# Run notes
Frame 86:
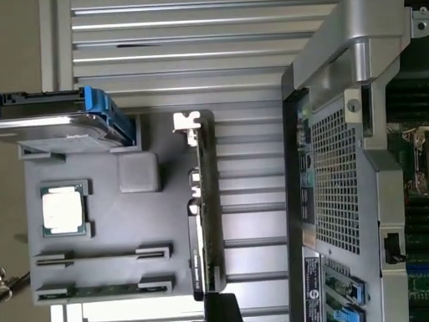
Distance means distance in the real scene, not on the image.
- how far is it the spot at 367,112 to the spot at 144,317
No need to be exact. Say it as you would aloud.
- thirty-one centimetres
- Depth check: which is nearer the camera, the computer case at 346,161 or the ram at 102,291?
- the computer case
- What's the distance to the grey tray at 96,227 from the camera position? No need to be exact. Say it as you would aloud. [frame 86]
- thirty-six centimetres
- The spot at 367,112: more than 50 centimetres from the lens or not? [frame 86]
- no
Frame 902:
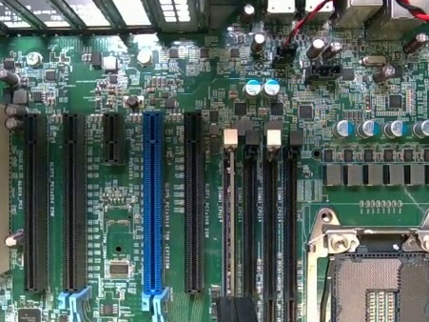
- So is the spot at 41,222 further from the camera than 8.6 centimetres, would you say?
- yes
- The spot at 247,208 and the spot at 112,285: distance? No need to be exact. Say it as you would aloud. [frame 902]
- eight centimetres
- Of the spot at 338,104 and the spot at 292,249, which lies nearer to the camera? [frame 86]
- the spot at 338,104
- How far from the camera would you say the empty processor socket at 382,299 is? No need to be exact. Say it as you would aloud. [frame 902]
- nineteen centimetres
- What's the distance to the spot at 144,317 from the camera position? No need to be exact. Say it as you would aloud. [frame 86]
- thirty-six centimetres
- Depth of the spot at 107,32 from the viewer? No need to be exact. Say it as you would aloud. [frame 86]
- thirty-nine centimetres
